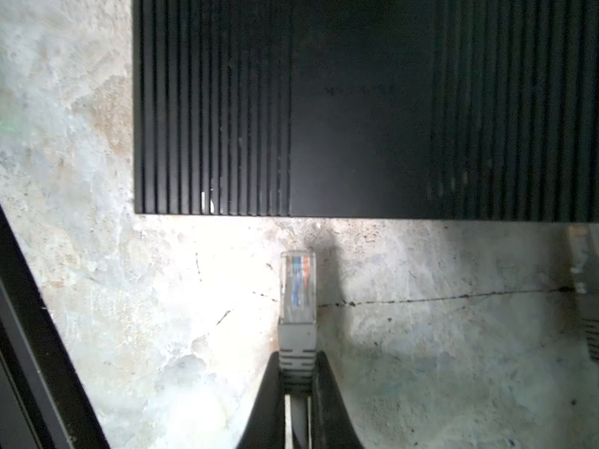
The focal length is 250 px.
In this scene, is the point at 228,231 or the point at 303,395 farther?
the point at 228,231

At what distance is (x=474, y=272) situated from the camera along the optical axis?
0.09m

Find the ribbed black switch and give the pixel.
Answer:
[355, 116]

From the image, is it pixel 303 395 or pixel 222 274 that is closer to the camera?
pixel 303 395

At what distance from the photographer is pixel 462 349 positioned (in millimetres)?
96

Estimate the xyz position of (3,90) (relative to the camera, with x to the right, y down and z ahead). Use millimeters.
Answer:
(-138, -59, 117)

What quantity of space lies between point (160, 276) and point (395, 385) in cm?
10.5

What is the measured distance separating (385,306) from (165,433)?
111mm

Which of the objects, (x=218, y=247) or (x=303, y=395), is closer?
(x=303, y=395)

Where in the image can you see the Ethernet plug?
(297, 287)

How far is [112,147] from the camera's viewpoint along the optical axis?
0.363 feet

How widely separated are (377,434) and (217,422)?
0.220 feet

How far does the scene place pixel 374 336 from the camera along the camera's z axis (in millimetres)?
100

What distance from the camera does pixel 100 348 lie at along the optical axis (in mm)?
117

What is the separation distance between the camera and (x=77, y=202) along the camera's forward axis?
0.376ft

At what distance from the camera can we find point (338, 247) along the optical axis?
0.10 meters

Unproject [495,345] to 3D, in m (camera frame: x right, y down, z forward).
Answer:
(0.072, 0.042, 0.094)

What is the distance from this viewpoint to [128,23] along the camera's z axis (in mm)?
106

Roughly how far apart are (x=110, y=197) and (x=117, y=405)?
0.293ft
